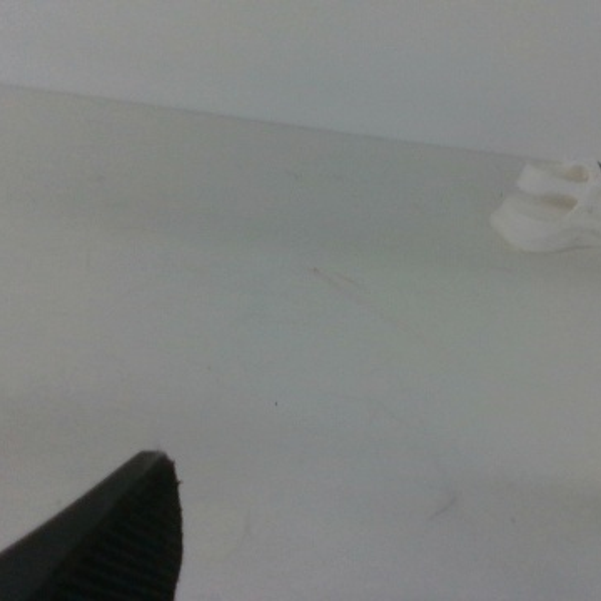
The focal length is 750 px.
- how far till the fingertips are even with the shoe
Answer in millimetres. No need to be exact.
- 382 millimetres
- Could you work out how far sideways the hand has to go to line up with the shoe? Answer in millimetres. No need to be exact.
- 125 millimetres to the right
